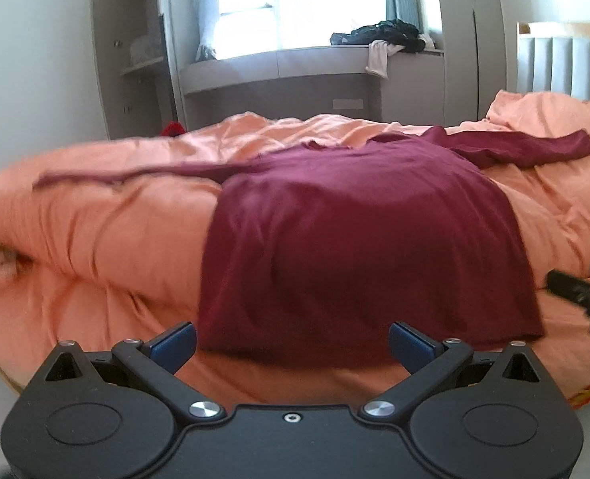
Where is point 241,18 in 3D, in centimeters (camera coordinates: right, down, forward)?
(-45.5, -190.2, 202.1)

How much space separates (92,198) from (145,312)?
19.8cm

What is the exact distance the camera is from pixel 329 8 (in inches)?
79.58

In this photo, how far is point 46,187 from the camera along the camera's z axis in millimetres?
384

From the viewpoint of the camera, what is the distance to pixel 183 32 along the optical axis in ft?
5.411

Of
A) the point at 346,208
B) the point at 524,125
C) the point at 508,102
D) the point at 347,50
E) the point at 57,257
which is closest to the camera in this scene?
the point at 346,208

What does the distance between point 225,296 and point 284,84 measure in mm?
2283

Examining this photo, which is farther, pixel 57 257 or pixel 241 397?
pixel 57 257

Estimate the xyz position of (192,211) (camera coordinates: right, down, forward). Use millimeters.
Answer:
(-115, -32, 322)

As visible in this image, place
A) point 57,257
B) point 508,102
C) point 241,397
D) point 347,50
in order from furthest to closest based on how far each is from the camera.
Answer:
1. point 347,50
2. point 508,102
3. point 57,257
4. point 241,397

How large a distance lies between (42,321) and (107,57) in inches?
81.87

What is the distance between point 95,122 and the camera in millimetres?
1546

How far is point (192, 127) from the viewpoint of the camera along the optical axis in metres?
1.908

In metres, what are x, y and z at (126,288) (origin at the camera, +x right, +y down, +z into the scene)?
(-0.214, 0.060, 0.333)

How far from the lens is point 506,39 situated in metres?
1.341

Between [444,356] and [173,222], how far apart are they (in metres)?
0.305

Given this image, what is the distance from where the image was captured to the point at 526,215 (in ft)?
1.053

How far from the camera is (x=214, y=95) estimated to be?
2.182 meters

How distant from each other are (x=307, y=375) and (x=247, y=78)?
1916 millimetres

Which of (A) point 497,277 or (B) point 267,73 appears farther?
(B) point 267,73

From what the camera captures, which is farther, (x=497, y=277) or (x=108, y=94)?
(x=108, y=94)

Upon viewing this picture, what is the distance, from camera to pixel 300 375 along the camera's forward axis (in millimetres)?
252

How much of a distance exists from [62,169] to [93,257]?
40.5 centimetres
